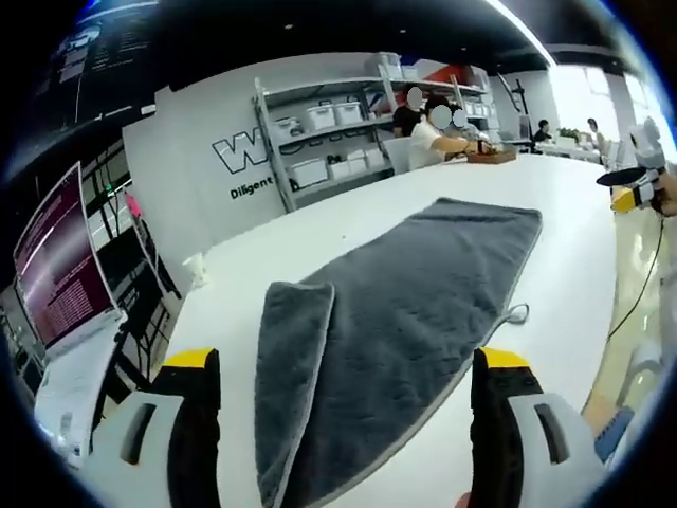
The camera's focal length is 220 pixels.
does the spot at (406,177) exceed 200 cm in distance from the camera No.
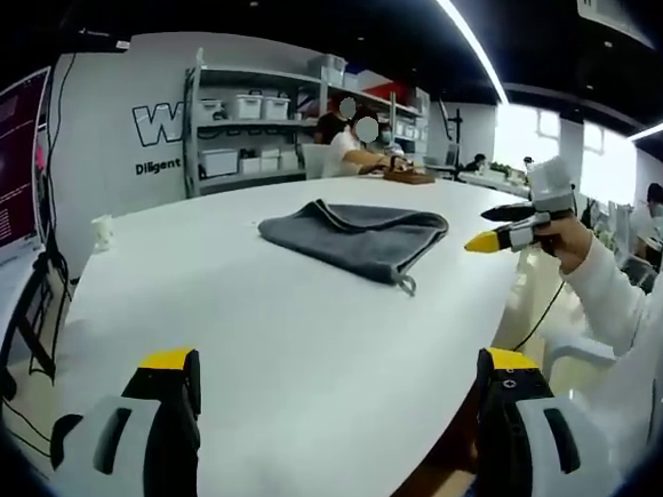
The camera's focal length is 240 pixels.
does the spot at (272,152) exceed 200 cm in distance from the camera Yes.
